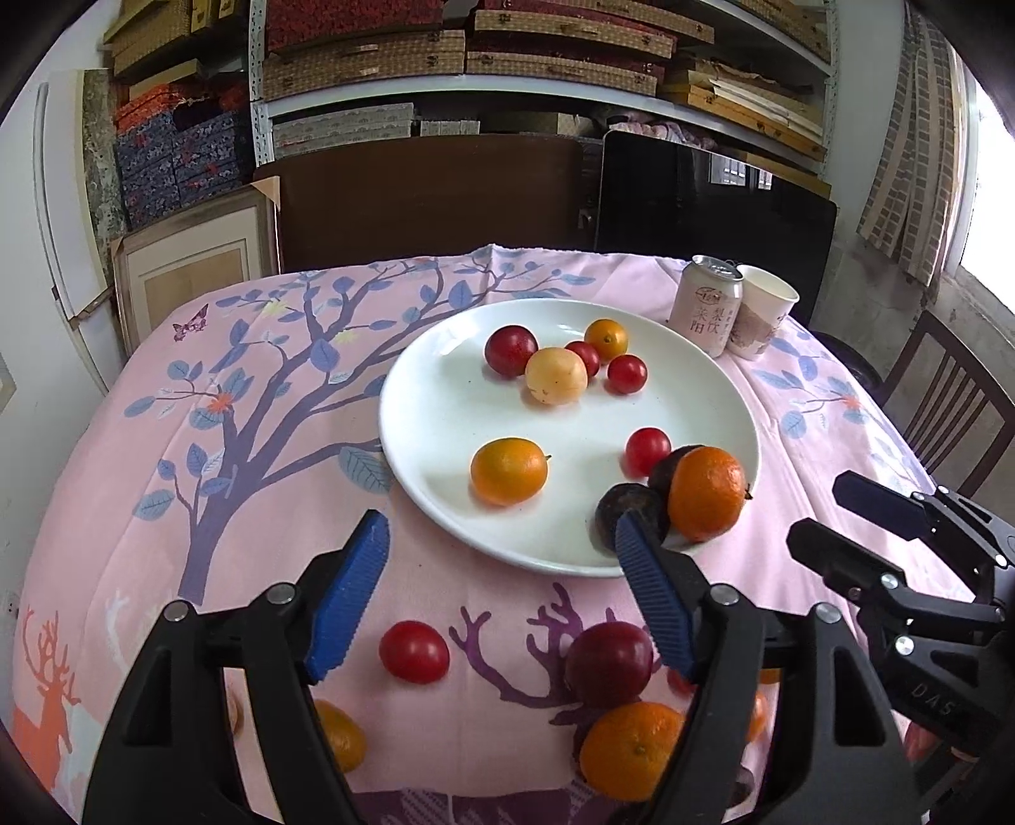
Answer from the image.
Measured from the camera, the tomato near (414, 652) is 13.7 cm away.
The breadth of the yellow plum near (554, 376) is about 4.3 cm.
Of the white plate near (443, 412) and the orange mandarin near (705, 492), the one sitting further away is the white plate.
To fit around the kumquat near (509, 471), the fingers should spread 4.2 cm.
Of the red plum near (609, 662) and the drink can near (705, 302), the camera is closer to the red plum.
